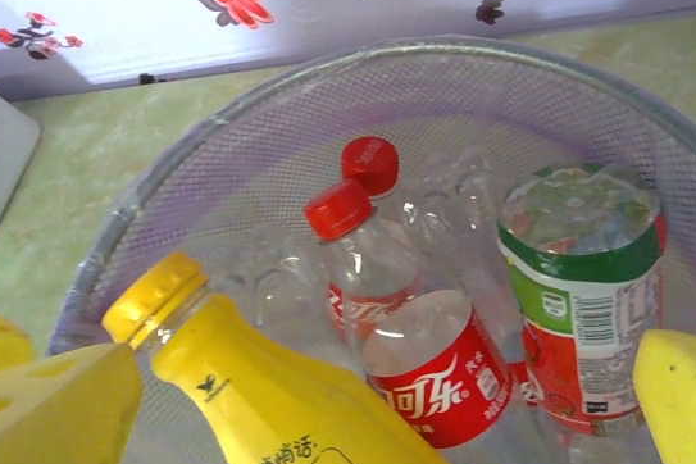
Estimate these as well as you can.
> Distance the end effector must still advance to come level with the green-labelled bottle at x=587, y=300 in m? Tell me briefly.
0.073 m along the approach axis.
> Where is the green-labelled bottle at x=587, y=300 left-right relative to the gripper fingers, and how far in m? Tell me briefly.
0.074 m right, roughly.
